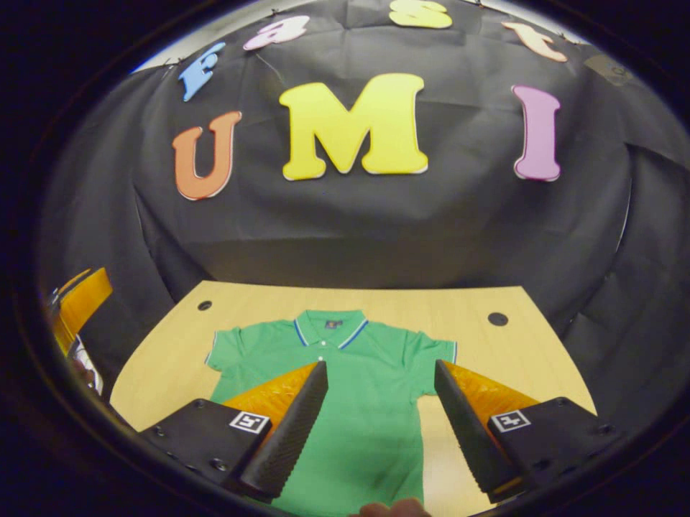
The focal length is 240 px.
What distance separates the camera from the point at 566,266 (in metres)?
0.458

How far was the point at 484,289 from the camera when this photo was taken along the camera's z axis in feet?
1.882

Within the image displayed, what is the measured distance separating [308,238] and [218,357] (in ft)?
1.317

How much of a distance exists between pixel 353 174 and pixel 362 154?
5.8 cm

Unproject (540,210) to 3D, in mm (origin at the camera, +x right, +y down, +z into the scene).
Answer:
(496, -150, 425)

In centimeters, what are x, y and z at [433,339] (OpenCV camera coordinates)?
(18.2, 19.3, 43.2)

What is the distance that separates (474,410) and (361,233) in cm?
51.6

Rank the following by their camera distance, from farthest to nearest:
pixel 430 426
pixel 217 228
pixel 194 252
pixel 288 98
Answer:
pixel 194 252 > pixel 217 228 > pixel 288 98 > pixel 430 426

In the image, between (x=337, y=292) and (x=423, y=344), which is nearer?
(x=423, y=344)

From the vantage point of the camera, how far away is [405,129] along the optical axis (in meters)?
0.439

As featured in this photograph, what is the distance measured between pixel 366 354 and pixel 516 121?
2.309 feet

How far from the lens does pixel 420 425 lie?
24.7cm

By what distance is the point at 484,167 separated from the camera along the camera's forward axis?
0.426 meters

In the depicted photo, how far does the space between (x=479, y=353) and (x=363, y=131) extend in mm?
603

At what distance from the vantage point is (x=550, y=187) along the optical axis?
1.277ft

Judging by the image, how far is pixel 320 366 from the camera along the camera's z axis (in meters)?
0.134

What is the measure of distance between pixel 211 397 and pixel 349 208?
55.8cm

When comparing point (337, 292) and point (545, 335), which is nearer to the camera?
point (545, 335)

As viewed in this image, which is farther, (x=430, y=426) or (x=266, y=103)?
(x=266, y=103)

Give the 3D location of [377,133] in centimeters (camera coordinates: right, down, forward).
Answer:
(6.4, -32.7, 45.6)

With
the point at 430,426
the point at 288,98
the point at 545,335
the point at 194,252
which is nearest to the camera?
the point at 430,426

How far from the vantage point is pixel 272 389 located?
100 mm

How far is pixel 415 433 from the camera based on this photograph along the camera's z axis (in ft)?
0.768
